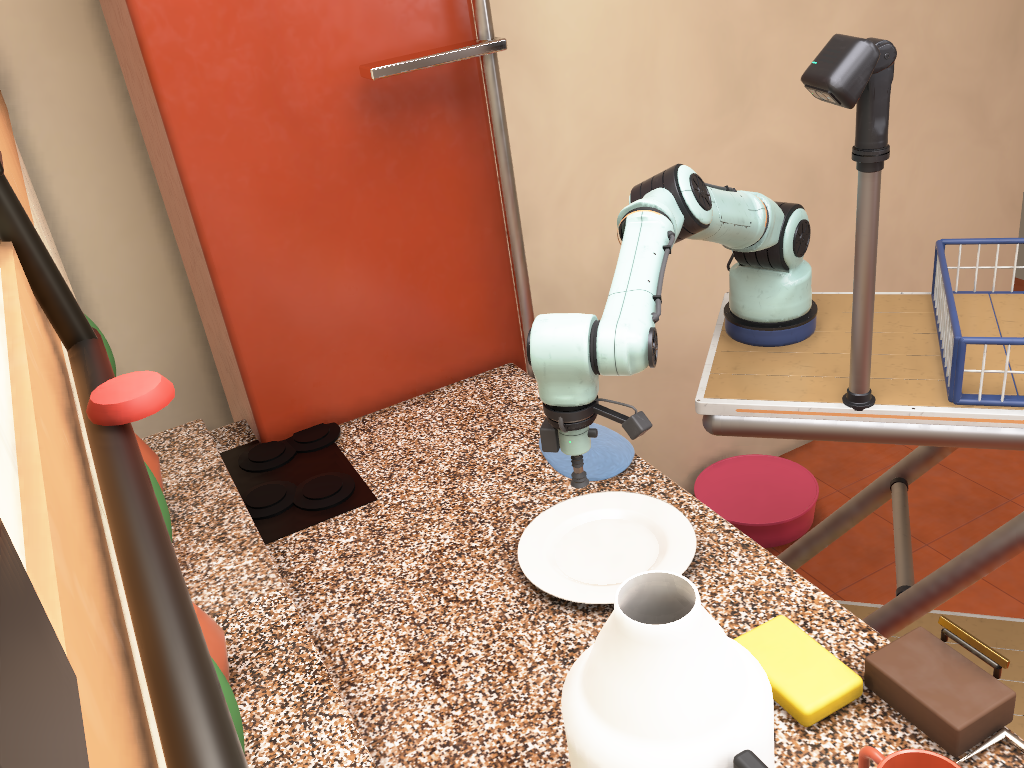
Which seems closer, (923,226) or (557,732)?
(557,732)

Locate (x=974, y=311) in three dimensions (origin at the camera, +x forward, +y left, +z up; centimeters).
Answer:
(176.1, -85.4, 13.4)

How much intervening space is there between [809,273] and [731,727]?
109.0cm

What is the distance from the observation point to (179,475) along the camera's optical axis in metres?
1.691

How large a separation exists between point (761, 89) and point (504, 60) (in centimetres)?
79.2

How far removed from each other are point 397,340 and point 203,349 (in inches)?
21.79

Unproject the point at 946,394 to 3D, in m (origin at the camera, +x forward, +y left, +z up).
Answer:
(1.545, -0.704, -0.017)

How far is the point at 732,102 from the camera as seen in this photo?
8.430ft

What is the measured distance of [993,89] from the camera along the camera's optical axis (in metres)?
3.018

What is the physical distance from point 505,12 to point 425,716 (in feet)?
5.319

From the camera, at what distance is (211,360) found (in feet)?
7.086

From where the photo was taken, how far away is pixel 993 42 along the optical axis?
115.86 inches

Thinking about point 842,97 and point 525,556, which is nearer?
point 842,97

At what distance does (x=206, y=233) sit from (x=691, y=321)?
1.568 meters

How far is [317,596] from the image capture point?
4.599 feet

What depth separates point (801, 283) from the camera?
172.9 cm

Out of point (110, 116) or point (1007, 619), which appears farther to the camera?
point (1007, 619)

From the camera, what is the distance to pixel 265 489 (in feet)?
5.429

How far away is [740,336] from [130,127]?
4.176 feet

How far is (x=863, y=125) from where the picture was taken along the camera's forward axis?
1340mm

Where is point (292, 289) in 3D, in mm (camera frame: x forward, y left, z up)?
(1717, 395, 170)

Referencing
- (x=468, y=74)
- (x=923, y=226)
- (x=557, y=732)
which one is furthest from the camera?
(x=923, y=226)

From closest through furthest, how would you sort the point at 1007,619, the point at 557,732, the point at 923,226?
the point at 557,732
the point at 1007,619
the point at 923,226
